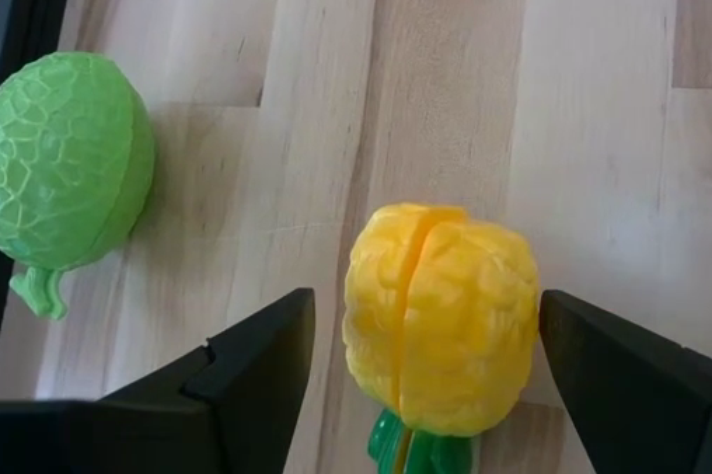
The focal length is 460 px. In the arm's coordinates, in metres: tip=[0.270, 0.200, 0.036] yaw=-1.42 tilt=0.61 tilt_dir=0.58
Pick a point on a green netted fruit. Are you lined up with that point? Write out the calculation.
Green netted fruit: at (60, 161)
Spot straight below the gripper: (429, 307)
Error right in the image ≈ -0.101 m
Error up in the image ≈ 0.041 m
Image right, in the arm's axes = (cos(yaw), sin(yaw)) = (cos(-1.42), sin(-1.42)) = (0.150, -0.989)
Image up, in the arm's axes = (-sin(yaw), cos(yaw)) = (0.989, 0.150)
Move = error right × image right + error up × image up = -0.101 × (0.150, -0.989) + 0.041 × (0.989, 0.150) = (0.025, 0.106) m
Target = tip + move = (0.270, 0.200) + (0.025, 0.106) = (0.295, 0.306) m
Distance to move = √(0.025² + 0.106²) = 0.109 m
Lined up (within 0.02 m)? 0.109 ≥ 0.02, so no
